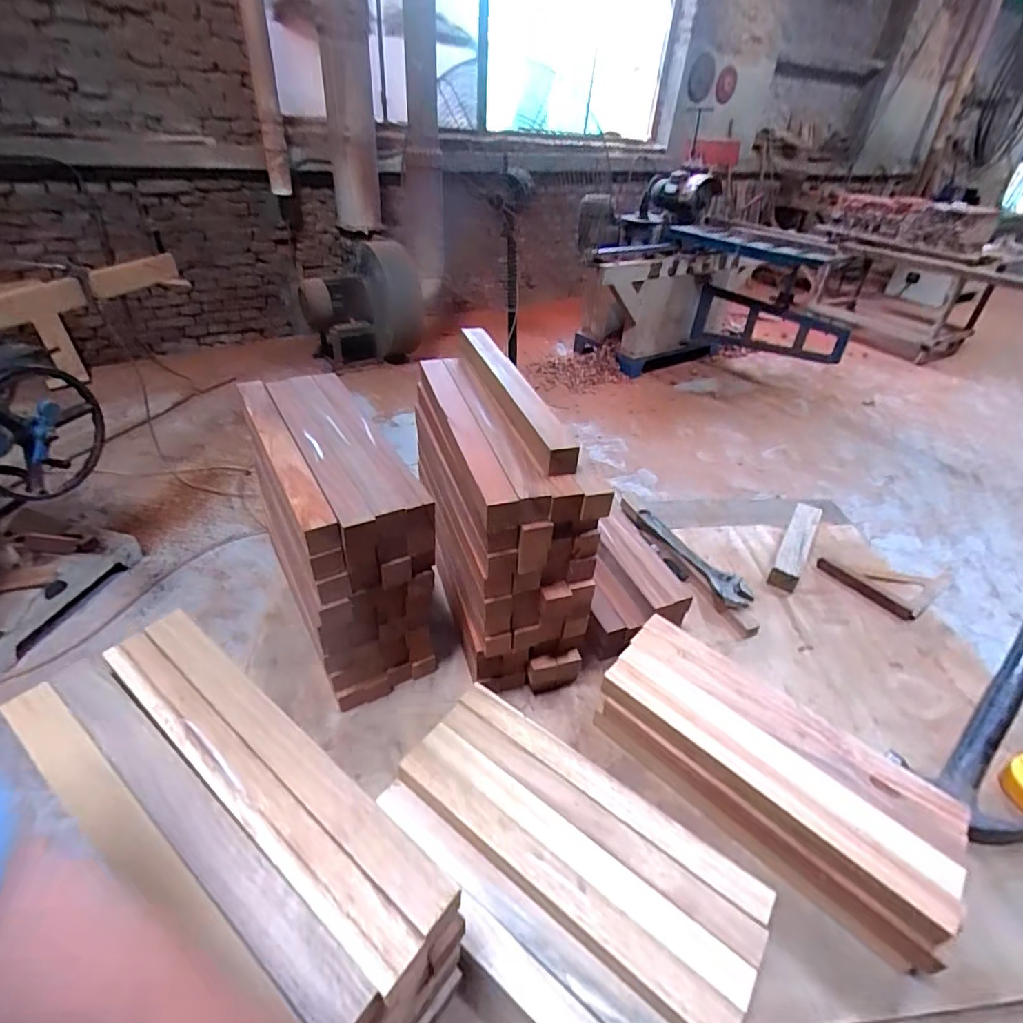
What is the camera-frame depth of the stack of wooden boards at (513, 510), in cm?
67.4
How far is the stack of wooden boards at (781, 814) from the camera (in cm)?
54.7
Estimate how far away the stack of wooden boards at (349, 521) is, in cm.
65.6
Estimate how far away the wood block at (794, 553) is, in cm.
86.7
